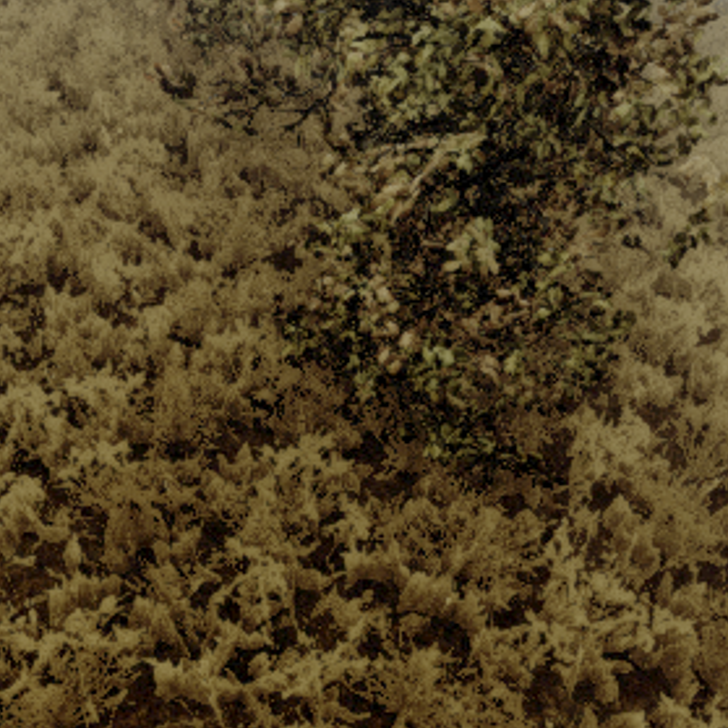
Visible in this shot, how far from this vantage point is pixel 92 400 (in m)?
5.56

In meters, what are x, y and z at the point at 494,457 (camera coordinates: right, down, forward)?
(0.82, 0.59, 5.25)

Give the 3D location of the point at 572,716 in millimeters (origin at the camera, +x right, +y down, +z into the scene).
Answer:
(1235, 2079, 4986)

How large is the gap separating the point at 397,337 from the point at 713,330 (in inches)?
187

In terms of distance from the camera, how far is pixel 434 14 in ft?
11.6

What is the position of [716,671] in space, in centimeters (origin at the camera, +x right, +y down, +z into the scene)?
(214, 187, 511)

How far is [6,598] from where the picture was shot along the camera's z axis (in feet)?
16.5

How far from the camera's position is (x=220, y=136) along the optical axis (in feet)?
26.1

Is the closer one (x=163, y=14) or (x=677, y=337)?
(x=677, y=337)

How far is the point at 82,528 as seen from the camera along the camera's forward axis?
5.39 m

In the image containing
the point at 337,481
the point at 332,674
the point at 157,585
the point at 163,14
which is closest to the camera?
the point at 332,674

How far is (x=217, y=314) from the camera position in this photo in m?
6.38

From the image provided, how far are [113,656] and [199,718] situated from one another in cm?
62

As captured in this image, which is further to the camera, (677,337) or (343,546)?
(677,337)

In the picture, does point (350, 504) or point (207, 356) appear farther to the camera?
point (207, 356)

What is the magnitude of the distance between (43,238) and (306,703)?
3928 mm

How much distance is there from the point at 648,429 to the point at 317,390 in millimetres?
2511

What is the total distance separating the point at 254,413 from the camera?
5.75 metres

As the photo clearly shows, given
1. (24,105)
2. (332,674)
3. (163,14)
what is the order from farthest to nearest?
1. (163,14)
2. (24,105)
3. (332,674)

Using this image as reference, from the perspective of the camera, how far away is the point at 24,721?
4216 millimetres

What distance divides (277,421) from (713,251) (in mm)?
4575

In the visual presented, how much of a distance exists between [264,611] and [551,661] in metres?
1.82

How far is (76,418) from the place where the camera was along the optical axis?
578cm
